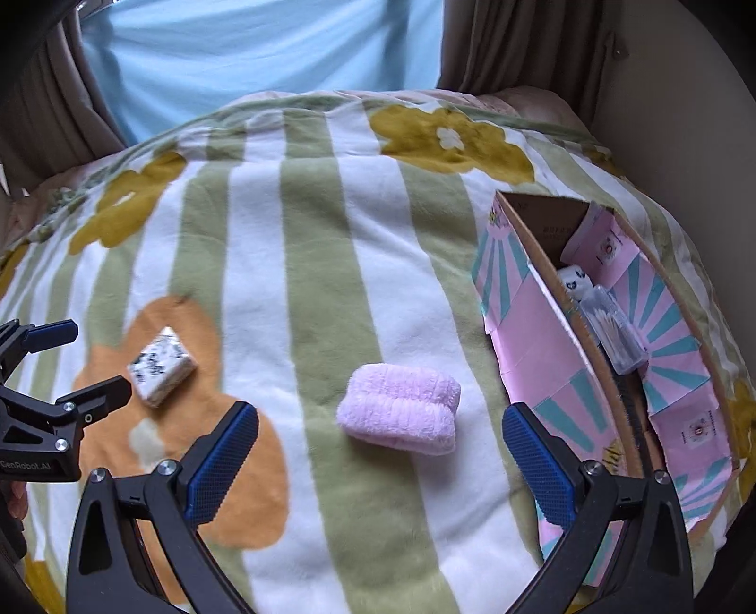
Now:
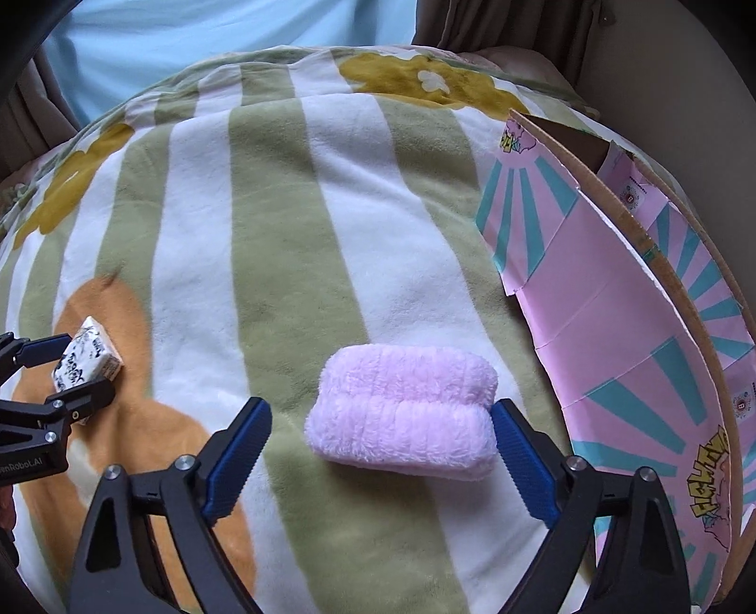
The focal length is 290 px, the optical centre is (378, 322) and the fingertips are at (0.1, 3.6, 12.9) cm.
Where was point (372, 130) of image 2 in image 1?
[394, 195]
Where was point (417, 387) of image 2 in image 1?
[406, 390]
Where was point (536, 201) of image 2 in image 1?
[507, 267]
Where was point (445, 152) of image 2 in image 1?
[451, 215]
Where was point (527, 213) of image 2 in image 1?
[501, 274]
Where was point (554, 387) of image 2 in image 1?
[511, 402]
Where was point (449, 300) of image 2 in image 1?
[440, 335]
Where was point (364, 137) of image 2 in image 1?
[388, 201]
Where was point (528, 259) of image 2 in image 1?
[501, 308]
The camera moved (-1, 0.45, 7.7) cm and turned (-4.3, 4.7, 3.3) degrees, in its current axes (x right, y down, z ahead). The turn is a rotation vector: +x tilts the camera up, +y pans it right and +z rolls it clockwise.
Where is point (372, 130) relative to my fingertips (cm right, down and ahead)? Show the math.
Match in image 1: (394, 195)
Lens distortion: too large to triangulate
Depth by eye ~ 21.3 cm
Right of the camera ~ -0.6 cm
Down from the camera ~ -16.8 cm
Offset = (right, down, depth) - fingertips = (-0.6, -16.8, 21.3) - (0.1, 3.6, 12.9) = (-0.7, -20.4, 8.4) cm
If I closed now, would that point be between the fingertips? no
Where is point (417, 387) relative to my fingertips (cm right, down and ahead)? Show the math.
Match in image 1: (406, 390)
Lens distortion: small
Corrected for the turn = (406, 390) rotated by (4.3, -4.7, -3.3) degrees = (385, 366)
Shift in x = 385 - 417 = -32 px
Pixels from centre = 385 - 378 = 7 px
Depth = (focal length * move right - pixels from centre * move ahead) / shift = (290 * (-1) - 7 * 7.7) / (-32) = (-290 - 53.9) / (-32) = -343.9 / (-32) = 10.7 cm
Right of the camera = (x - centre x) * depth / focal length = (417 - 378) * 10.7 / 290 = 1.4 cm
Down from the camera = (y - centre y) * depth / focal length = (387 - 322) * 10.7 / 290 = 2.4 cm
Offset = (right, down, depth) - fingertips = (1.4, 2.4, 10.7) - (0.1, 3.6, 12.9) = (1.3, -1.2, -2.2) cm
If I closed now, would that point be between the fingertips? maybe
